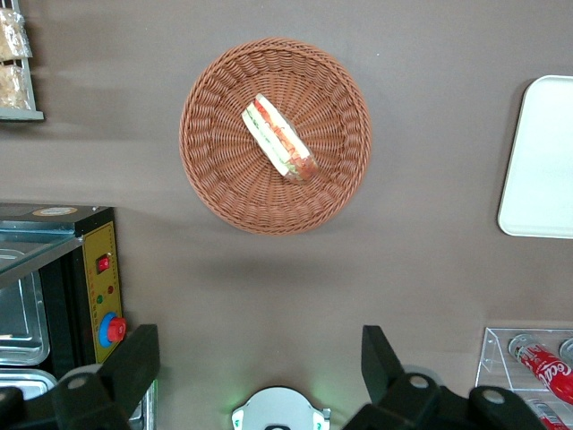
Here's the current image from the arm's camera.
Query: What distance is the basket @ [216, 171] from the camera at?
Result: 581 millimeters
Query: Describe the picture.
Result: A wrapped sandwich sits in a round wicker basket on a grey surface, with a white tray, red cans in a clear holder, a black and yellow machine and dark gripper parts around it.
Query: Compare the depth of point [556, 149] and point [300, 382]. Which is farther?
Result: Point [300, 382]
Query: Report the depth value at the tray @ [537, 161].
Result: 584 millimeters
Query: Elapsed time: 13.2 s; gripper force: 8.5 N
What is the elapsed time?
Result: 13.2 s
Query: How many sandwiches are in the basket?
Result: There is one sandwich in the basket.
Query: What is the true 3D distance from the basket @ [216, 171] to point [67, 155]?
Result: 258 millimeters
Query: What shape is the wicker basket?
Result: The wicker basket is round.
